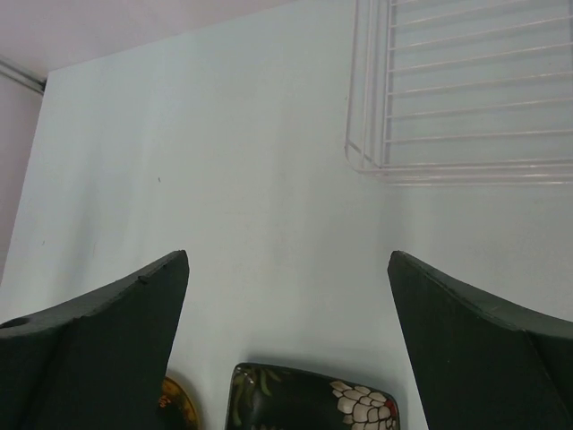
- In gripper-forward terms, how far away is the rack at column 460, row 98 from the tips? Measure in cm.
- 27.2 centimeters
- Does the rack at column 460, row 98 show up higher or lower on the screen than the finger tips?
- higher
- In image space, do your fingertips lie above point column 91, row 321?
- yes
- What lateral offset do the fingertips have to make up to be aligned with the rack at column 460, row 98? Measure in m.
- right 0.201 meters
